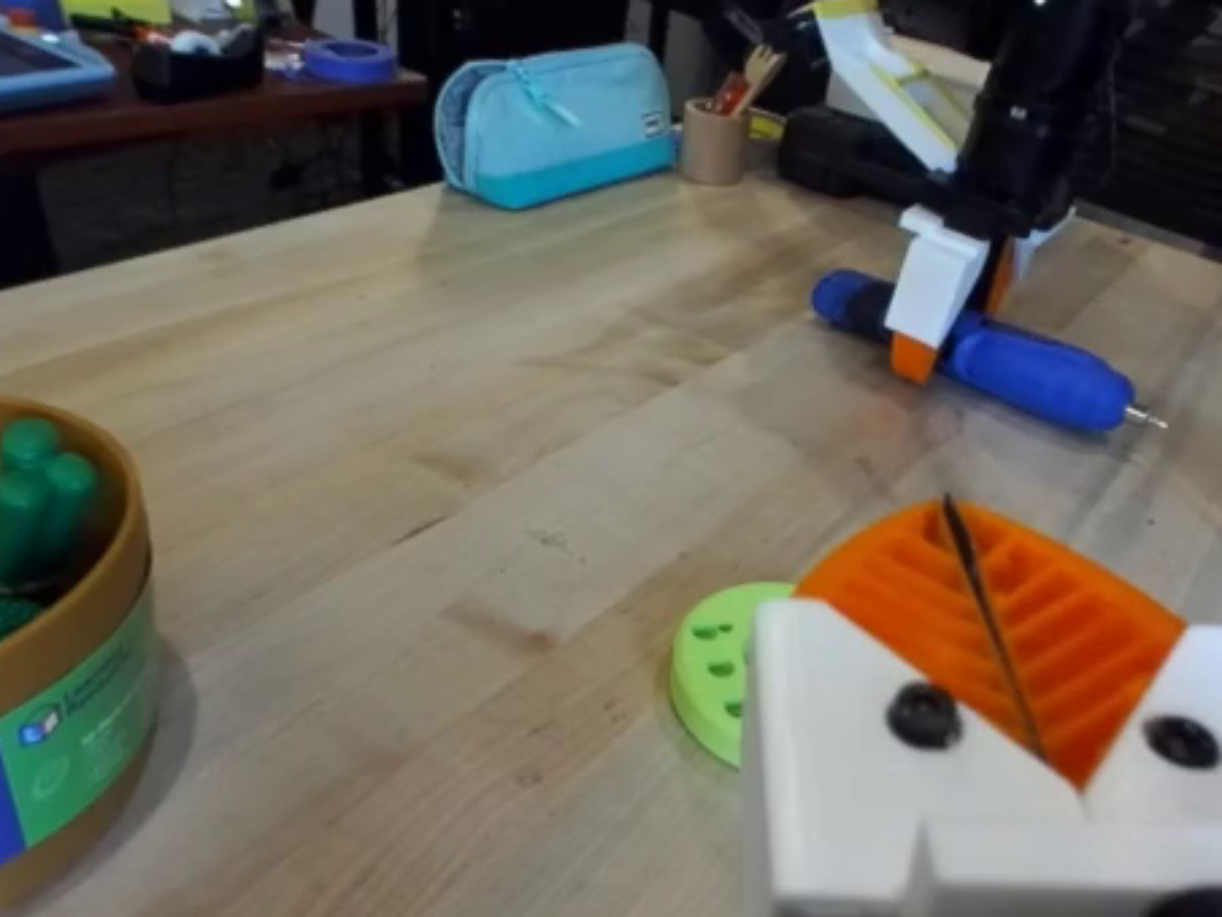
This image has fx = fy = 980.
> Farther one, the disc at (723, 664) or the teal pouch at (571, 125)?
teal pouch
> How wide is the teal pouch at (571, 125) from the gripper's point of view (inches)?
3.9
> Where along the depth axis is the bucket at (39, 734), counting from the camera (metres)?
0.247
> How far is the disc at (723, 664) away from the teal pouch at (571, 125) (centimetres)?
49.7
